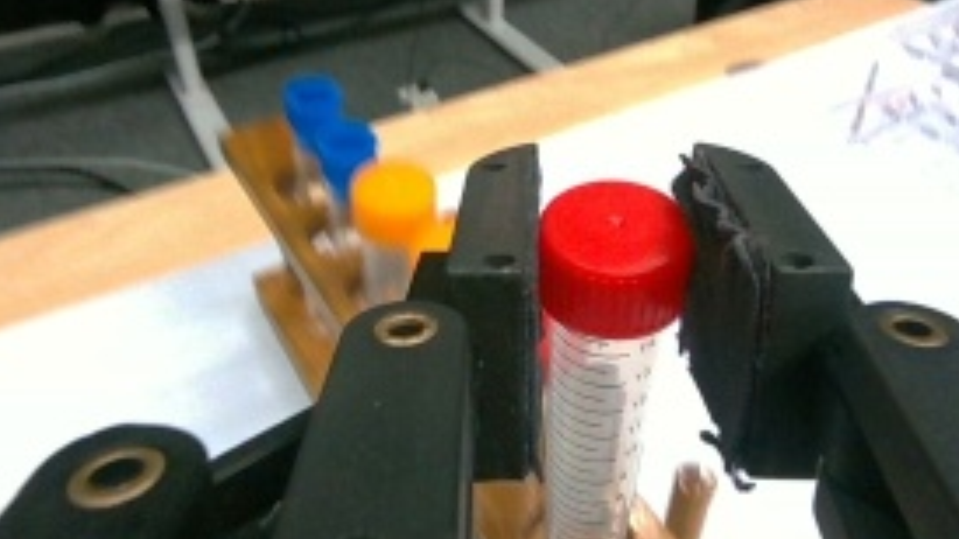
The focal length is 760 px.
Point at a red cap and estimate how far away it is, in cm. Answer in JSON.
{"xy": [617, 236], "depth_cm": 9.5}
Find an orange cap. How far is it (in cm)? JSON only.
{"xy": [390, 183], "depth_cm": 18.4}
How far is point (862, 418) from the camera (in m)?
0.066
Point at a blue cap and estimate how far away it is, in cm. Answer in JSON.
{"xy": [344, 141], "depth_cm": 21.1}
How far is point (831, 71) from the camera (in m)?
0.522
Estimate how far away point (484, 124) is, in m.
0.483
